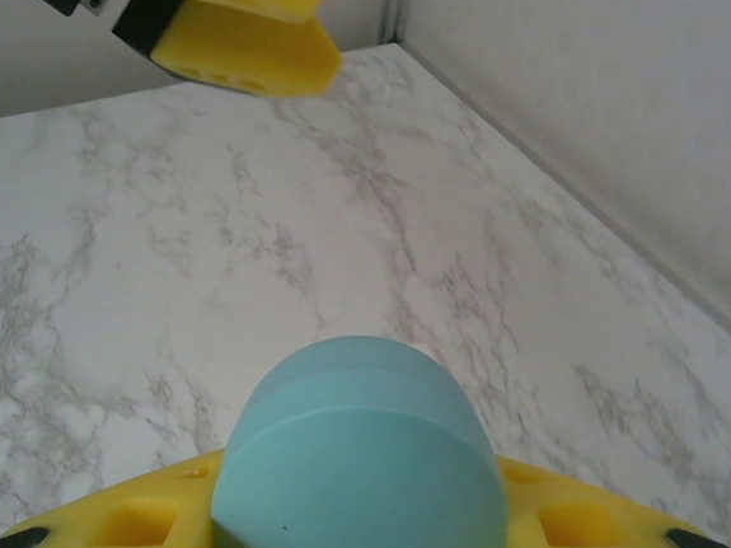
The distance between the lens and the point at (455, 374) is 42.3 centimetres.
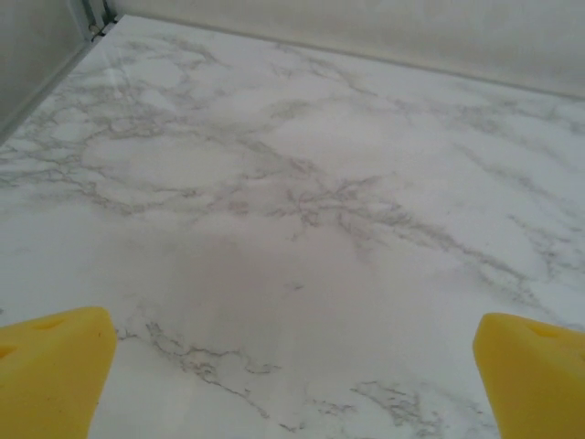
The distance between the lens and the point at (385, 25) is 39.2 centimetres.
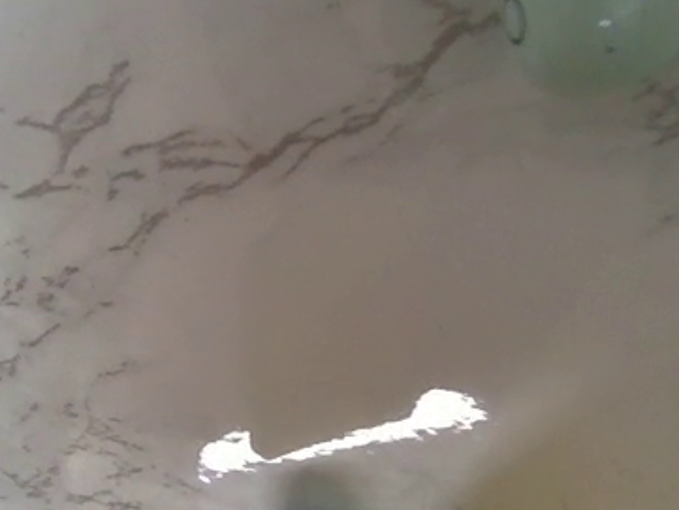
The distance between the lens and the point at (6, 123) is 9.2 centimetres.
